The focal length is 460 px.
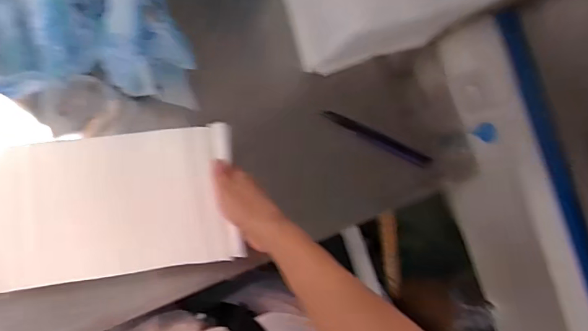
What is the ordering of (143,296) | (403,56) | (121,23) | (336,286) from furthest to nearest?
(403,56)
(143,296)
(121,23)
(336,286)

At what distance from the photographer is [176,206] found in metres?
0.501

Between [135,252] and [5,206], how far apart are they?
0.146m

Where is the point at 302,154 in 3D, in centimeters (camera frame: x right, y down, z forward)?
(0.8, -1.3, 61.5)

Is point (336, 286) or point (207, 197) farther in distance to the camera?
point (207, 197)

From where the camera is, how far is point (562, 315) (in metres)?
0.686

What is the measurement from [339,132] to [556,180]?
0.286 meters

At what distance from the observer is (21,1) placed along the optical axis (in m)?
0.436

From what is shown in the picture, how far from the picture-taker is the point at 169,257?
49.4 centimetres

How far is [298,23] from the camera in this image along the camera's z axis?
0.620 meters

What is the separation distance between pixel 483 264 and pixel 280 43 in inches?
19.26

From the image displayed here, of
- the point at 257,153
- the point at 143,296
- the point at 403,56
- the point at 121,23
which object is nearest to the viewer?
the point at 121,23

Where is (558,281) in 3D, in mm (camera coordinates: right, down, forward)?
(347, 156, 664)

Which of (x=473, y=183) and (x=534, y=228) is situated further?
(x=473, y=183)

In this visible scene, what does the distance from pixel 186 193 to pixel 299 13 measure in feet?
0.927

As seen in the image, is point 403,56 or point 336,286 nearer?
point 336,286

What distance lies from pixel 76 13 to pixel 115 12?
78mm

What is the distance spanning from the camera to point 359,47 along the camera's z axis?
0.581 m

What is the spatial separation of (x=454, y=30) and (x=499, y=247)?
13.31 inches

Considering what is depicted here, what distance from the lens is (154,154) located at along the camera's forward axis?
49.7cm

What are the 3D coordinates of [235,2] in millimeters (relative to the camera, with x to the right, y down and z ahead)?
(-88, -234, 663)

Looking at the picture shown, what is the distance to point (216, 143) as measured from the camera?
1.694 ft

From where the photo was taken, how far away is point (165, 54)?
0.506 metres
